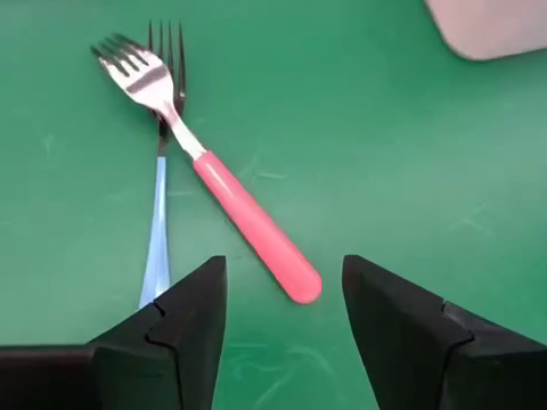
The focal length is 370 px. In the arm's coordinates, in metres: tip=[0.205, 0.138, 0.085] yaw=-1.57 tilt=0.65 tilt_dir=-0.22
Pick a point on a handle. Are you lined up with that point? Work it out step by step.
Handle: at (295, 273)
Going straight down, the gripper lands at: (244, 291)
Error right in the image ≈ 0.026 m
Error up in the image ≈ 0.008 m
Image right, in the arm's axes = (cos(yaw), sin(yaw)) = (cos(-1.57), sin(-1.57)) = (0.001, -1.000)
Image up, in the arm's axes = (-sin(yaw), cos(yaw)) = (1.000, 0.001)
Move = error right × image right + error up × image up = 0.026 × (0.001, -1.000) + 0.008 × (1.000, 0.001) = (0.008, -0.026) m
New position = tip + move = (0.205, 0.138) + (0.008, -0.026) = (0.213, 0.112) m
Distance to move = √(0.008² + (-0.026)²) = 0.027 m
Lined up (within 0.02 m)? 0.027 ≥ 0.02, so no
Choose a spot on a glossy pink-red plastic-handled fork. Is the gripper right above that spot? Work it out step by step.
Glossy pink-red plastic-handled fork: at (132, 66)
Going straight down, the gripper lands at: (244, 291)
Error right in the image ≈ -0.063 m
Error up in the image ≈ 0.115 m
Image right, in the arm's axes = (cos(yaw), sin(yaw)) = (cos(-1.57), sin(-1.57)) = (0.001, -1.000)
Image up, in the arm's axes = (-sin(yaw), cos(yaw)) = (1.000, 0.001)
Move = error right × image right + error up × image up = -0.063 × (0.001, -1.000) + 0.115 × (1.000, 0.001) = (0.115, 0.063) m
New position = tip + move = (0.205, 0.138) + (0.115, 0.063) = (0.320, 0.201) m
Distance to move = √(0.115² + 0.063²) = 0.131 m
Lined up (within 0.02 m)? 0.131 ≥ 0.02, so no
